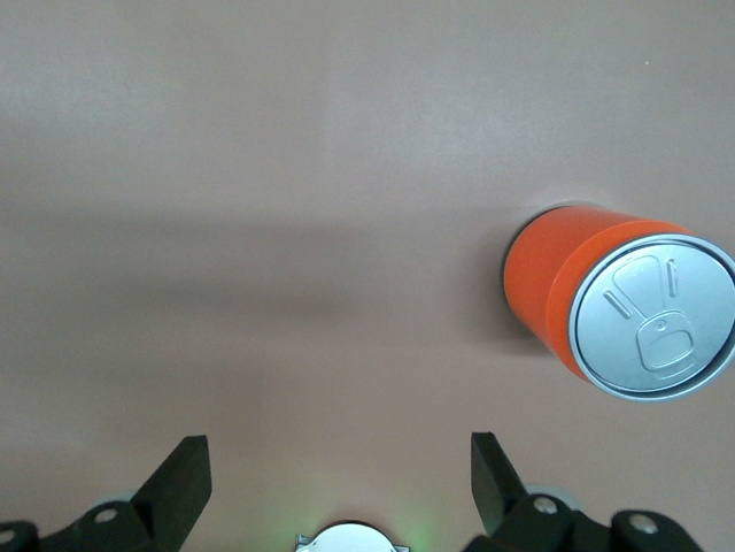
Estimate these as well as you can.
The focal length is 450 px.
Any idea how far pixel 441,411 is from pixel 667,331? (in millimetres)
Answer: ~340 millimetres
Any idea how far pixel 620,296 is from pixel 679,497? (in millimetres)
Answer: ~499 millimetres
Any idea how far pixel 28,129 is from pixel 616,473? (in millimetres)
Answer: ~977 millimetres
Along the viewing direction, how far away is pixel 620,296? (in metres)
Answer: About 0.406 metres from the camera.
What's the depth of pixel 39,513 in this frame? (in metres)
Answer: Its depth is about 0.735 metres.
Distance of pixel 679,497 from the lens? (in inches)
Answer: The depth is 27.1 inches.
